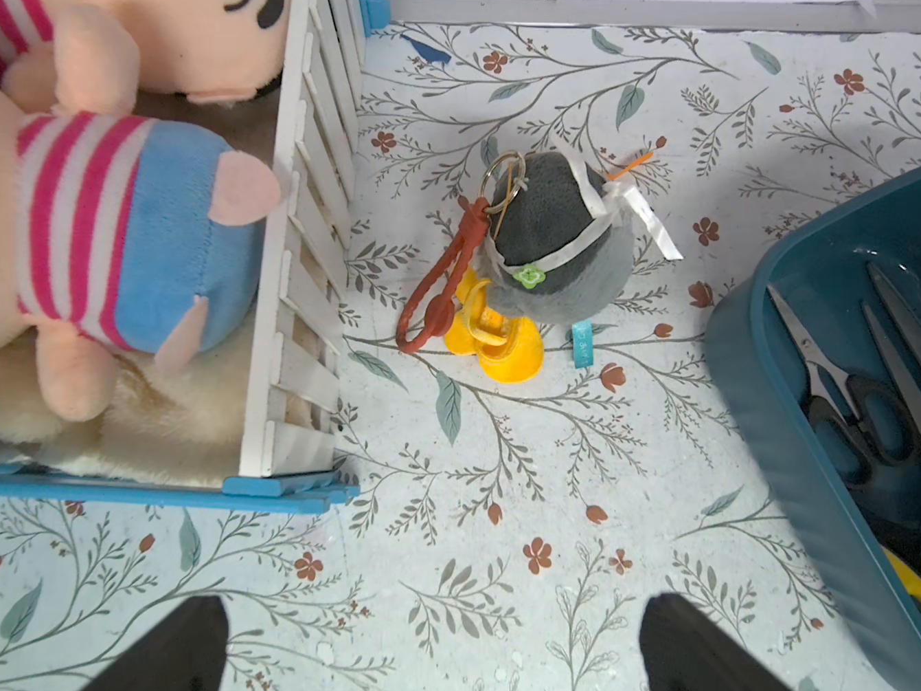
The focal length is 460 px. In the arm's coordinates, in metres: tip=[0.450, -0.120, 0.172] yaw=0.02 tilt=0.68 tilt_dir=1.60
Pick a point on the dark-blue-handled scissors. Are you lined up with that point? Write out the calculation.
Dark-blue-handled scissors: at (851, 423)
Where the gripper would land, going straight down: (448, 521)
Error right in the image ≈ 0.223 m
Error up in the image ≈ 0.050 m
Image right, in the arm's axes = (cos(yaw), sin(yaw)) = (cos(0.02), sin(0.02)) = (1.000, 0.020)
Image up, in the arm's axes = (-sin(yaw), cos(yaw)) = (-0.020, 1.000)
Move = error right * image right + error up * image up = 0.223 * (1.000, 0.020) + 0.050 * (-0.020, 1.000) = (0.222, 0.054) m
Target = tip + move = (0.450, -0.120) + (0.222, 0.054) = (0.672, -0.066) m
Length of the move = sqrt(0.222^2 + 0.054^2) = 0.228 m
Lined up (within 0.02 m)? 0.228 >= 0.02, so no
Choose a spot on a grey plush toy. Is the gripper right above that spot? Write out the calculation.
Grey plush toy: at (549, 216)
Where the gripper would land, going straight down: (448, 521)
Error right in the image ≈ 0.045 m
Error up in the image ≈ 0.129 m
Image right, in the arm's axes = (cos(yaw), sin(yaw)) = (cos(0.02), sin(0.02)) = (1.000, 0.020)
Image up, in the arm's axes = (-sin(yaw), cos(yaw)) = (-0.020, 1.000)
Move = error right * image right + error up * image up = 0.045 * (1.000, 0.020) + 0.129 * (-0.020, 1.000) = (0.042, 0.130) m
Target = tip + move = (0.450, -0.120) + (0.042, 0.130) = (0.492, 0.010) m
Length of the move = sqrt(0.042^2 + 0.130^2) = 0.137 m
Lined up (within 0.02 m)? 0.137 >= 0.02, so no
